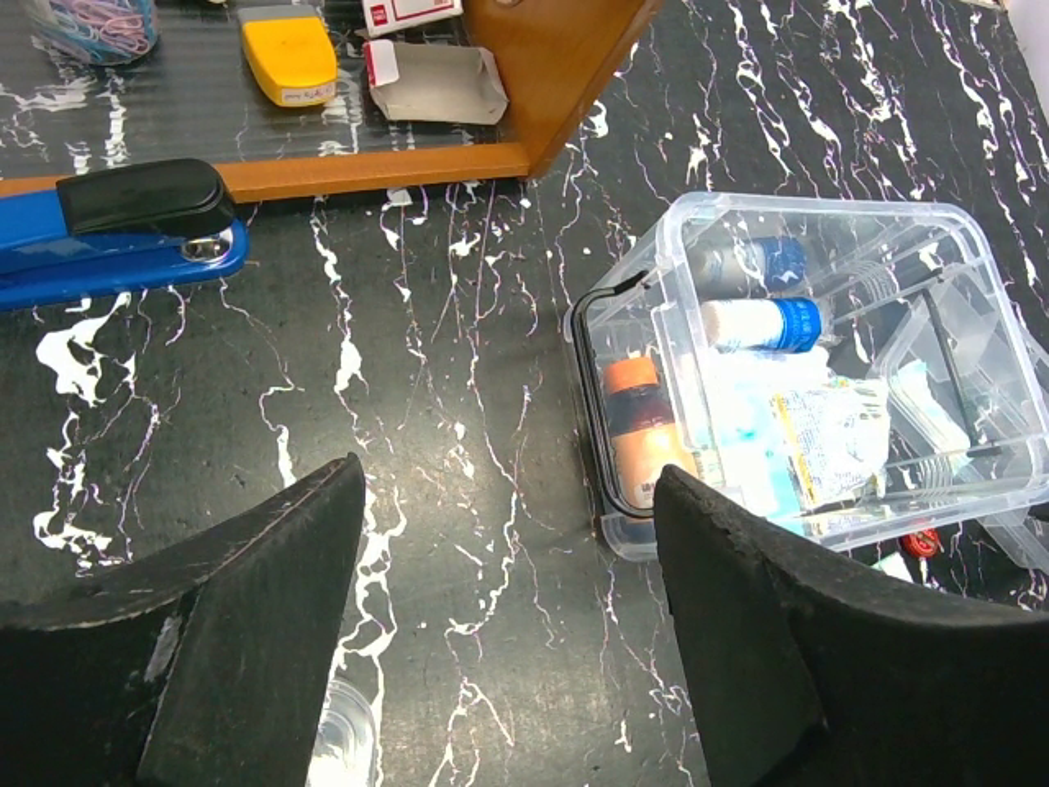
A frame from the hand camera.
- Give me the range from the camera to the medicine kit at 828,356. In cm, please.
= 44
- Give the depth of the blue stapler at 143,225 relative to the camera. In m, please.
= 0.27
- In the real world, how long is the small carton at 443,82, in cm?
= 8
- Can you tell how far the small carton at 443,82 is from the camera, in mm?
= 378
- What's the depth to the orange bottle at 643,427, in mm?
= 338
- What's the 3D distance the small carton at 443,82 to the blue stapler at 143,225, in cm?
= 19
